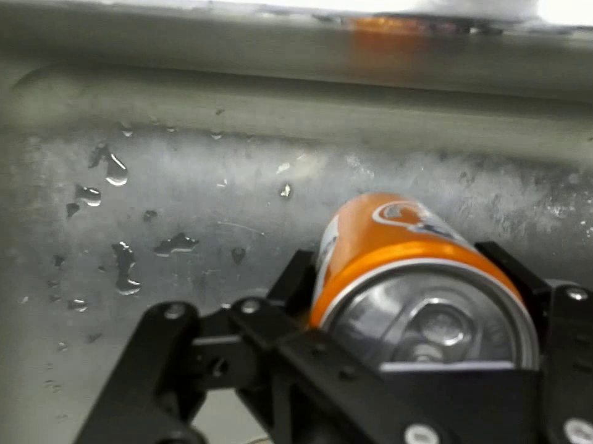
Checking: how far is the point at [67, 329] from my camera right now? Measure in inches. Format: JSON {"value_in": 11.3}
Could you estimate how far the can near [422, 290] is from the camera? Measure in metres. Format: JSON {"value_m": 0.119}
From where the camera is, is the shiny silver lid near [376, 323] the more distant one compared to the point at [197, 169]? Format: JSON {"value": false}
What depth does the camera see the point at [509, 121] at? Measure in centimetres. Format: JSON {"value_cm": 23.5}
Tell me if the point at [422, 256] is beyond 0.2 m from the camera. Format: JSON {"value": false}
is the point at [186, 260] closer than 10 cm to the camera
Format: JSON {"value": false}
